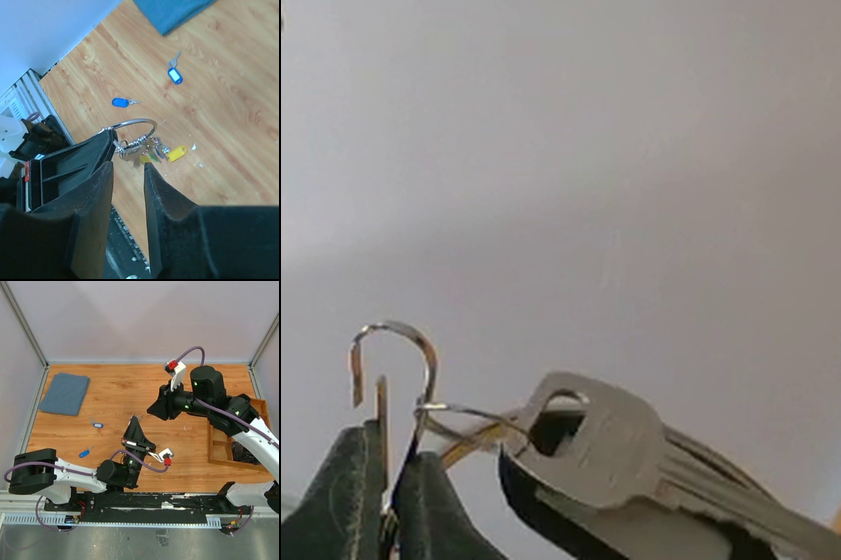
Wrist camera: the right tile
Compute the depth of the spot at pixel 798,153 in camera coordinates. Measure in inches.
28.0 in.

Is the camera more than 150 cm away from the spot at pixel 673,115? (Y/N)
N.

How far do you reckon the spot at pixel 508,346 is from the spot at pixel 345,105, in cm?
23.9 cm.

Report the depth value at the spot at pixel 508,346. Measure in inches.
31.3 in.

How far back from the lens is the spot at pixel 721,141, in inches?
28.0 in.

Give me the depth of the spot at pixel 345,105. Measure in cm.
71.8 cm.

